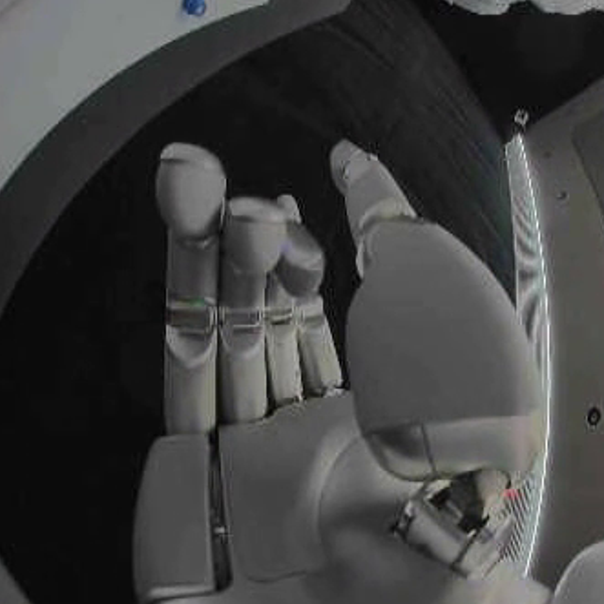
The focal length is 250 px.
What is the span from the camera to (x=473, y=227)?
112.7 centimetres

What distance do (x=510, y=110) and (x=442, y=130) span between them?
1.673m

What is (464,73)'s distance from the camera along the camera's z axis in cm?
171.0

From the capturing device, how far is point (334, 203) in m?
0.750

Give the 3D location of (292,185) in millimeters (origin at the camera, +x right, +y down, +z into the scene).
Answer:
(-32, -277, 694)

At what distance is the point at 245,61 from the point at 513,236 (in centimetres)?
205.5

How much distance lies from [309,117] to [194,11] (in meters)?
0.669

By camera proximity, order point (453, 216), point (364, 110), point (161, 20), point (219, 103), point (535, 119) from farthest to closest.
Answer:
point (535, 119), point (453, 216), point (364, 110), point (219, 103), point (161, 20)

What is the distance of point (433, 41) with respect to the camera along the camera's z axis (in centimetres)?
149.9

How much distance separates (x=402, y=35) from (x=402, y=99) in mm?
724

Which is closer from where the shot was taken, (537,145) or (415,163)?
(415,163)

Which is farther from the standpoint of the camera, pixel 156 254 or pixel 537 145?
pixel 537 145

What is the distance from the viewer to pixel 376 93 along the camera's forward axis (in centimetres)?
94.2

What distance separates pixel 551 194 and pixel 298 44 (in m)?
2.142

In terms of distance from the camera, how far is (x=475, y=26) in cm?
132.6

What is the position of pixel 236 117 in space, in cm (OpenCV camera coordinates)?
(-21.2, -42.9, 63.6)

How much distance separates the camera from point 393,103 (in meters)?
0.988

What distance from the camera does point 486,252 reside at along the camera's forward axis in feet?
3.774

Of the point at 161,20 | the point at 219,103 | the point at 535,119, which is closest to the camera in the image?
the point at 161,20

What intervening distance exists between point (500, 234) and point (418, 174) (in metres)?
0.921

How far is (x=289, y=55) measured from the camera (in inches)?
29.54

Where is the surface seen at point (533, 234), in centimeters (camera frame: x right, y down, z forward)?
(177.5, -35.2, 129.6)

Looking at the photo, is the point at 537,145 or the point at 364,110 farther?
the point at 537,145
